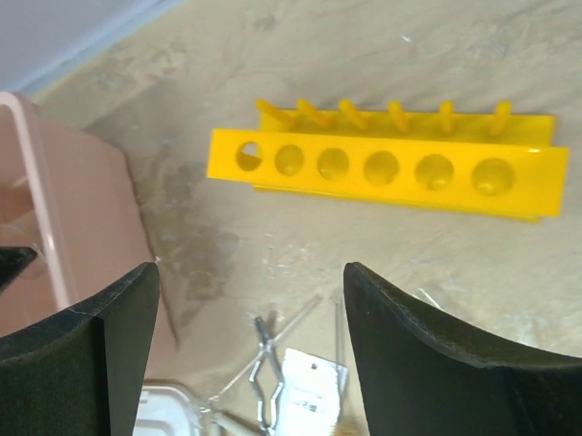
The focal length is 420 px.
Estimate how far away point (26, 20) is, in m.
0.458
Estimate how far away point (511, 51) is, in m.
0.314
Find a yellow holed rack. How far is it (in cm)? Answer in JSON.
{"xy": [418, 159], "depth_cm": 25.6}
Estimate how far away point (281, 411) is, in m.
0.391
